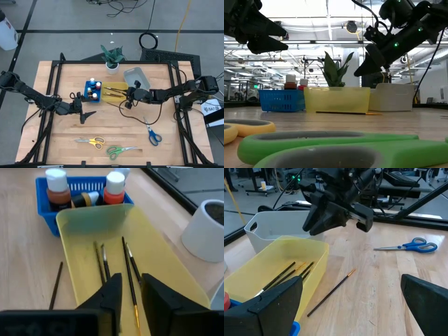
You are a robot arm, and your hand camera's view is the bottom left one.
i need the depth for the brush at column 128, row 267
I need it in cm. 24.1 centimeters
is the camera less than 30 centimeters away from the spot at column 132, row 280 Yes
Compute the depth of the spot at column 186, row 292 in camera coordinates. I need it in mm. 167 millimeters
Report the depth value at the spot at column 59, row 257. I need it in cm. 24.2 centimeters
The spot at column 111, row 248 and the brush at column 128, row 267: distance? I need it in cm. 4.8 centimeters
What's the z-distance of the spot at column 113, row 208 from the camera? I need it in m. 0.239 meters
